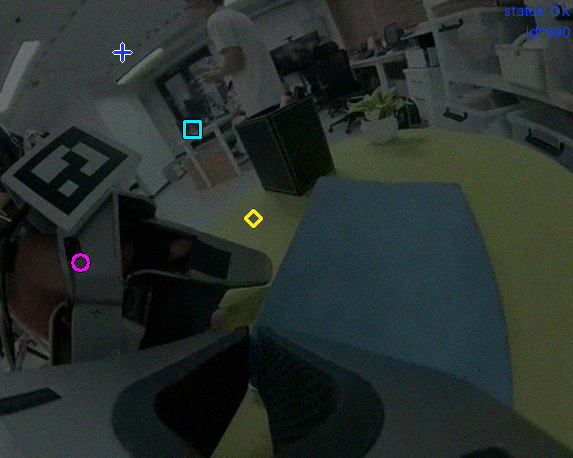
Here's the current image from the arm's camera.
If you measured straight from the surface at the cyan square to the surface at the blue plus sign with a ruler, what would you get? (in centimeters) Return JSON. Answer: {"estimate_cm": 261.2}
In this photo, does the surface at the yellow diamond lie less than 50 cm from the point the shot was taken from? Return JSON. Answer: {"estimate": true}
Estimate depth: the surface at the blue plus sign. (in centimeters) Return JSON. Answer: {"estimate_cm": 273.7}
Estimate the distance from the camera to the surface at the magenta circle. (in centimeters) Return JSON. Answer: {"estimate_cm": 7.5}
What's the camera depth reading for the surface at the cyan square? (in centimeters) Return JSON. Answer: {"estimate_cm": 282.6}
